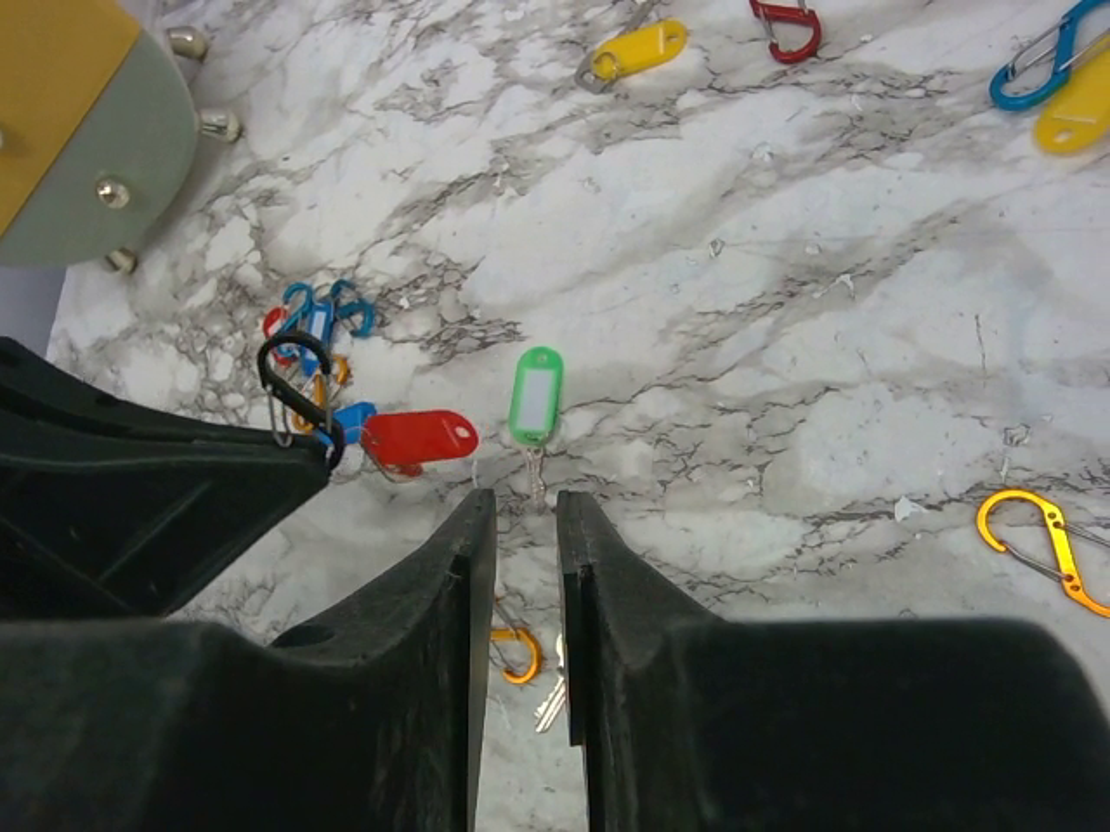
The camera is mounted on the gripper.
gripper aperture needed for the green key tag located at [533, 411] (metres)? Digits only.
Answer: 0.023
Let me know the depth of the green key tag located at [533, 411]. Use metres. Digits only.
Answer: 0.324
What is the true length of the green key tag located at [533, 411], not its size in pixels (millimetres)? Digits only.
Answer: 49
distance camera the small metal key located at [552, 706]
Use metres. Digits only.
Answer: 0.297
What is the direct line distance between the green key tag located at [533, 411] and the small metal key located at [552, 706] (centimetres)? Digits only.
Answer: 13.2
